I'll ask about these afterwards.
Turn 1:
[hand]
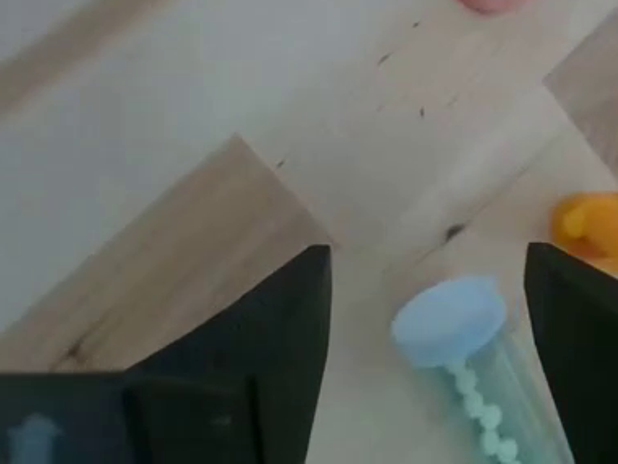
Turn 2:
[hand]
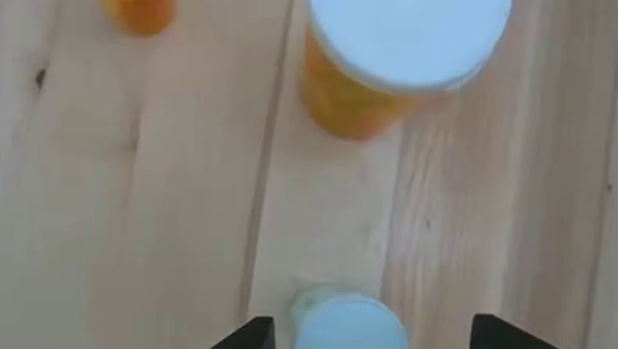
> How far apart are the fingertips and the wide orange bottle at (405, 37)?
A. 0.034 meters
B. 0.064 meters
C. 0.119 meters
B.
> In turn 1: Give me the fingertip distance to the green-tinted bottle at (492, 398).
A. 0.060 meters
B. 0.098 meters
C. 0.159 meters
A.
